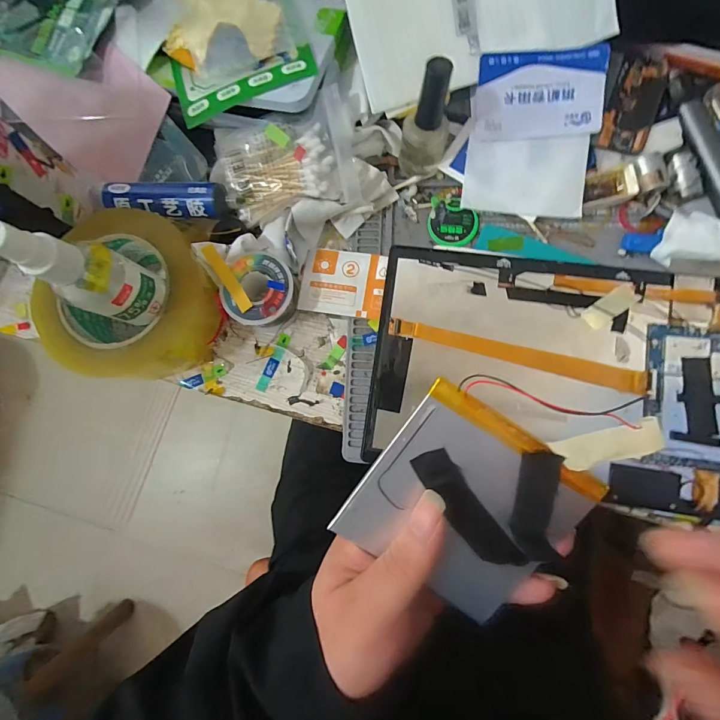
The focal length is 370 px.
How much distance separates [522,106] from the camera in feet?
0.862

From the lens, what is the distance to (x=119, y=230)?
0.263m

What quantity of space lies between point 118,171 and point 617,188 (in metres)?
0.399

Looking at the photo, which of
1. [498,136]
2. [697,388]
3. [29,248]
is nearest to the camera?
[29,248]

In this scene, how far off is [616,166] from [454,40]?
0.144 m

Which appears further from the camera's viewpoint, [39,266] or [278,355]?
[278,355]

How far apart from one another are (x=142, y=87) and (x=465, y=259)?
270 mm

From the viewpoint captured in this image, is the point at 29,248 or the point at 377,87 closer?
the point at 29,248

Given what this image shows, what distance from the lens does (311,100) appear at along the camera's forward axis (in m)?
0.252

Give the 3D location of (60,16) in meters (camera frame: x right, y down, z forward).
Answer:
(-0.226, -0.260, 0.278)

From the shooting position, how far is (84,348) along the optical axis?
0.253 metres

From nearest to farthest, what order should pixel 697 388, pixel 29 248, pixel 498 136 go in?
pixel 29 248
pixel 697 388
pixel 498 136

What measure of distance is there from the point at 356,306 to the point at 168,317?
0.134 metres

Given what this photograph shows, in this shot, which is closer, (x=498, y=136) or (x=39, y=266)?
(x=39, y=266)

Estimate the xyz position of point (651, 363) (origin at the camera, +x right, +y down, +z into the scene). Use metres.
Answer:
(0.195, 0.003, 0.246)

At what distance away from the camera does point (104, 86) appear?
0.277 meters

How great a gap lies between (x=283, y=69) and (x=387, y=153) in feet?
0.298

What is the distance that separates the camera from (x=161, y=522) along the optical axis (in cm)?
112.7

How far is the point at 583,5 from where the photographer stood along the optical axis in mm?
248

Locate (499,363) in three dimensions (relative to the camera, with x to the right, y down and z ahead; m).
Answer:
(0.099, 0.003, 0.260)

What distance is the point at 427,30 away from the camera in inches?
10.00

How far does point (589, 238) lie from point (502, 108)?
114 millimetres

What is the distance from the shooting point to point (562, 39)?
25.3cm
